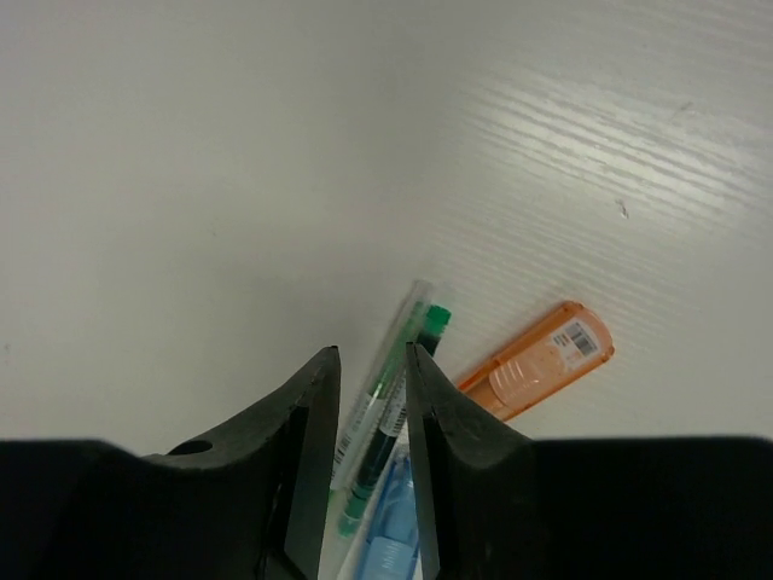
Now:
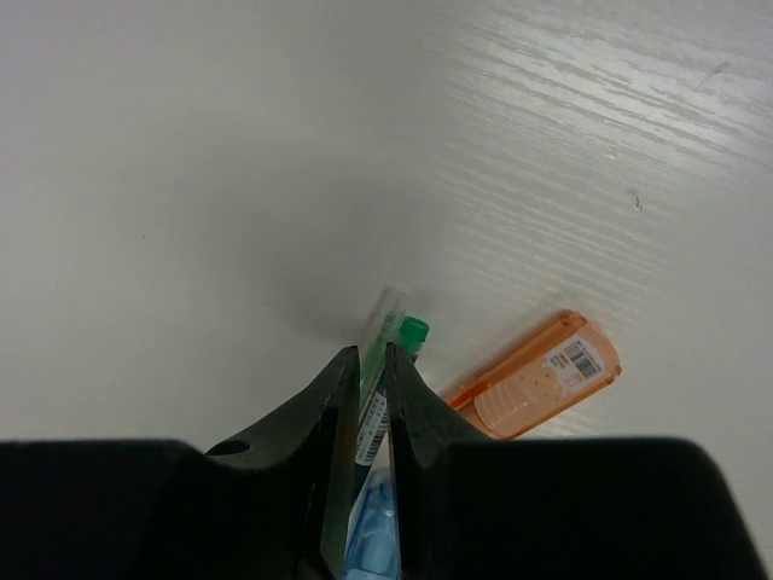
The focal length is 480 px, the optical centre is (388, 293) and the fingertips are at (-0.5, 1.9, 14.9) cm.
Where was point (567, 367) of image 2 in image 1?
[568, 346]
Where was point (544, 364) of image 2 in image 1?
[548, 342]
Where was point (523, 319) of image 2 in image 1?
[531, 308]
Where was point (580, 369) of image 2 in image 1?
[579, 347]
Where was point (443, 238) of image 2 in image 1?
[464, 238]
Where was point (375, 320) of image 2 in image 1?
[405, 306]
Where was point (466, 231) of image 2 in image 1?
[483, 233]
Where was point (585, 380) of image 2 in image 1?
[583, 357]
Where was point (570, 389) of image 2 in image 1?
[571, 365]
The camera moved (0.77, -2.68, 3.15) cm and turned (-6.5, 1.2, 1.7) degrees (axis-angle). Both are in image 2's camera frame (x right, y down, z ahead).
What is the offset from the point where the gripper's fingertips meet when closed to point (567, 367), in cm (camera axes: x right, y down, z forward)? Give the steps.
Match in image 1: (568, 346)
Lens distortion: small
Without the rotation = (568, 346) rotated by (6.5, -1.2, -1.7) degrees = (556, 286)
Disparity in y = 286 - 367 = -81 px
Pixels from centre = 286 - 293 = -7 px
Depth = (focal length * move down - pixels from centre * move ahead) / disparity = (480 * (-2.68) - (-7) * 3.15) / (-81) = (-1286.4 - (-22.05)) / (-81) = -1264.35 / (-81) = 15.6 cm
Right of the camera = (x - centre x) * depth / focal length = (567 - 388) * 15.6 / 480 = 5.8 cm
Down from the camera = (y - centre y) * depth / focal length = (367 - 293) * 15.6 / 480 = 2.4 cm
Offset = (right, down, depth) - fingertips = (5.8, 2.4, 15.6) - (-0.5, 1.9, 14.9) = (6.3, 0.5, 0.7) cm
Between the fingers? no
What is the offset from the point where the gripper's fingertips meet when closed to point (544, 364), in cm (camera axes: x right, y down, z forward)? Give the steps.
Match in image 1: (548, 342)
Lens distortion: small
Without the rotation = (548, 342) rotated by (6.5, -1.2, -1.7) degrees = (537, 283)
Disparity in y = 283 - 364 = -81 px
Pixels from centre = 283 - 293 = -10 px
Depth = (focal length * move down - pixels from centre * move ahead) / disparity = (480 * (-2.68) - (-10) * 3.15) / (-81) = (-1286.4 - (-31.5)) / (-81) = -1254.9 / (-81) = 15.5 cm
Right of the camera = (x - centre x) * depth / focal length = (544 - 388) * 15.5 / 480 = 5.0 cm
Down from the camera = (y - centre y) * depth / focal length = (364 - 293) * 15.5 / 480 = 2.3 cm
Offset = (right, down, depth) - fingertips = (5.0, 2.3, 15.5) - (-0.5, 1.9, 14.9) = (5.5, 0.4, 0.6) cm
Between the fingers? no
